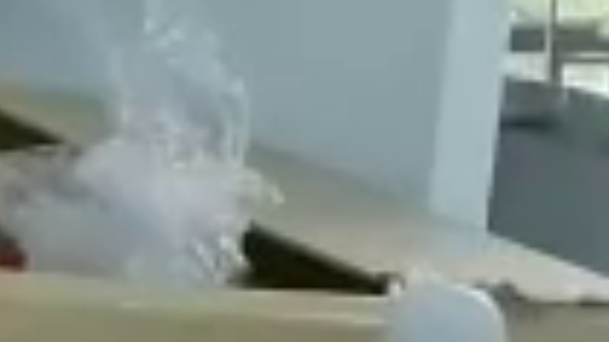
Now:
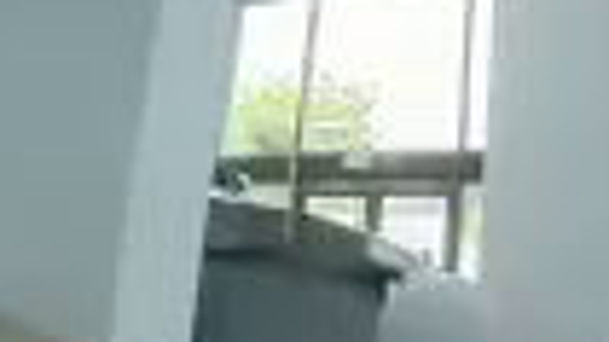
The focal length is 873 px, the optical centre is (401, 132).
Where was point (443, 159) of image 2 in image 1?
out of view
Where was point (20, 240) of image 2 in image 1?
[351, 112]
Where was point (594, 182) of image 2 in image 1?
out of view
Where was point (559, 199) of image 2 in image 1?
out of view
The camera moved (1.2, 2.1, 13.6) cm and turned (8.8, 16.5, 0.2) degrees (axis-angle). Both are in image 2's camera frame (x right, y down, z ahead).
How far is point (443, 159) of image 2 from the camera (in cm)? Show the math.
In image 1: out of view, so can't triangulate
Depth ~ 352.3 cm
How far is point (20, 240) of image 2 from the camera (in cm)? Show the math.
In image 1: (351, 112)
Lens distortion: too large to triangulate
Depth ~ 63.9 cm
